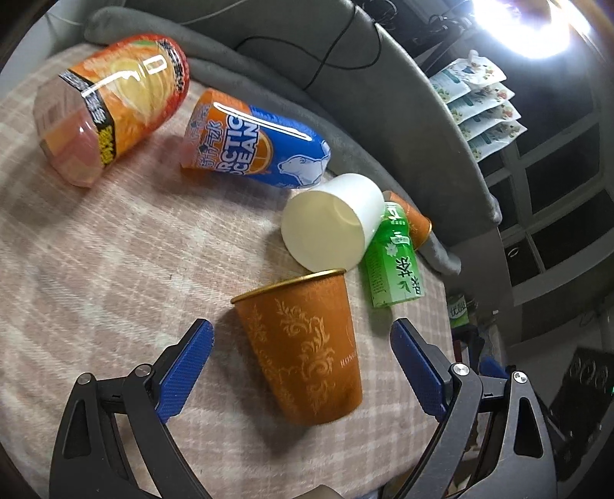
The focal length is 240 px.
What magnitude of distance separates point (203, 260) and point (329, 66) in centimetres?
27.1

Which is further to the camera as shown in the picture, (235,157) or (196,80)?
(196,80)

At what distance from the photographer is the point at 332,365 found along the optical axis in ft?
0.371

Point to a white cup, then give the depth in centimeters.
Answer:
(332, 223), 17.3 centimeters

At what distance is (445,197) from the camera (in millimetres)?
378

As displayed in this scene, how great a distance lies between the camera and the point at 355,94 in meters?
0.256

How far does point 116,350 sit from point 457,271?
22.83 inches

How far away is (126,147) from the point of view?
0.328 feet

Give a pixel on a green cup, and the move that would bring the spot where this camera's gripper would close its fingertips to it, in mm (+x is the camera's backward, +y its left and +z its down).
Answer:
[395, 261], offset (-106, -99, -28)

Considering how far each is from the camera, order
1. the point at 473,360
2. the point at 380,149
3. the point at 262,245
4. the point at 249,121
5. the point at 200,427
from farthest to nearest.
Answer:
the point at 473,360 > the point at 380,149 > the point at 262,245 > the point at 249,121 > the point at 200,427

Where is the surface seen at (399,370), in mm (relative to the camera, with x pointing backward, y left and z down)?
(-245, -117, 139)

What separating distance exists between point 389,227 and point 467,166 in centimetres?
23.3

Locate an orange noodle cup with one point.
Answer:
(111, 108)

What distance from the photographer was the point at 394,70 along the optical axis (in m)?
0.216

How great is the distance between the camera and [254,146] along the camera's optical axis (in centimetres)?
15.4

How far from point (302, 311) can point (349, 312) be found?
0.112ft

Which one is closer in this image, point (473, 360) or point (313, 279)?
point (313, 279)

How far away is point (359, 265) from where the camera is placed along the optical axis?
27.2 centimetres

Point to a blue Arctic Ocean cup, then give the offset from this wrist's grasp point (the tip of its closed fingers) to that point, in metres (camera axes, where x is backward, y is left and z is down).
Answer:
[257,146], offset (-0.026, 0.032, -0.113)

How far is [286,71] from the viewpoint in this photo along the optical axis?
0.236 meters

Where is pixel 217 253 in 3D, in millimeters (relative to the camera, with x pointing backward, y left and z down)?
(-159, 60, -1)
